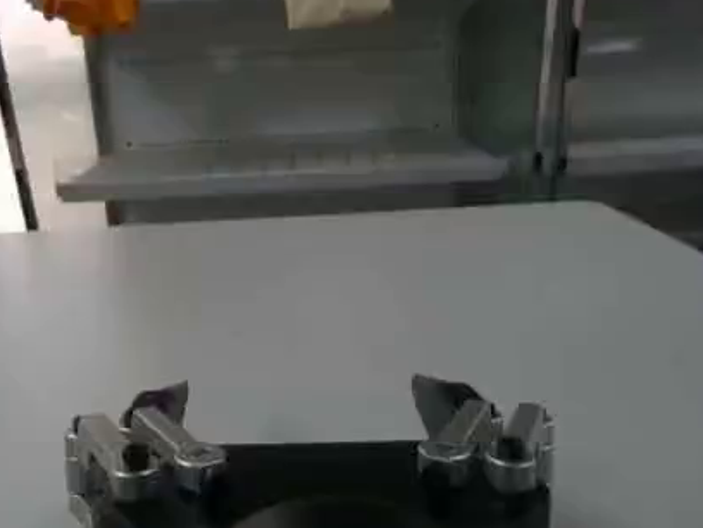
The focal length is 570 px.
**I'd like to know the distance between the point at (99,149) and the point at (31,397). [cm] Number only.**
129

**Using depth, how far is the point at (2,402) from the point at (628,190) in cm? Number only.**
155

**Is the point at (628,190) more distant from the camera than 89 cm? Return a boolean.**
true

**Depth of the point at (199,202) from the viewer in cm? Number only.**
147

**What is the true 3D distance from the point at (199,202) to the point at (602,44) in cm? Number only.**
107

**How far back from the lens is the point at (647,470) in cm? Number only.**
25

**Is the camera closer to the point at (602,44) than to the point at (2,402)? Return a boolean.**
false

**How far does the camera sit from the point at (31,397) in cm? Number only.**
30

